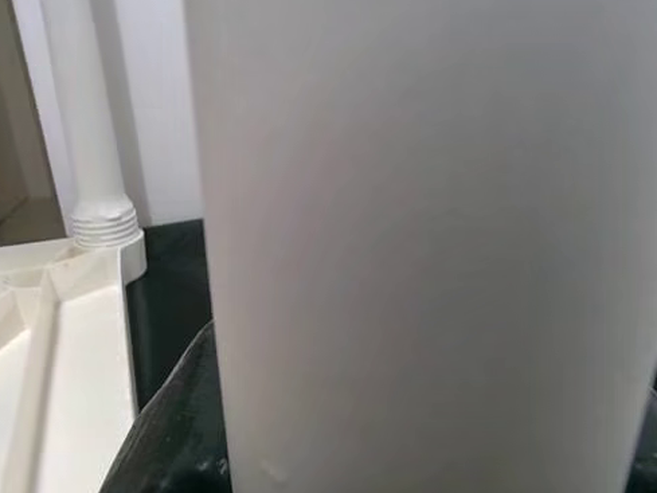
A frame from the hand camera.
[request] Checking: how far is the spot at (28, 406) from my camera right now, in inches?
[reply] about 11.5 inches
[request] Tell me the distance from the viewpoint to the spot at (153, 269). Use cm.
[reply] about 47.9 centimetres
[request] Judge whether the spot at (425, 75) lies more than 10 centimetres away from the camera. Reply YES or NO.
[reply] NO
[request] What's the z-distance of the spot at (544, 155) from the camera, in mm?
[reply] about 48 millimetres
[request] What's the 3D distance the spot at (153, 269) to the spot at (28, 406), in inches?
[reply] about 7.8 inches
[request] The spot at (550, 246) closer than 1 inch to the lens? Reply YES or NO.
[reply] NO
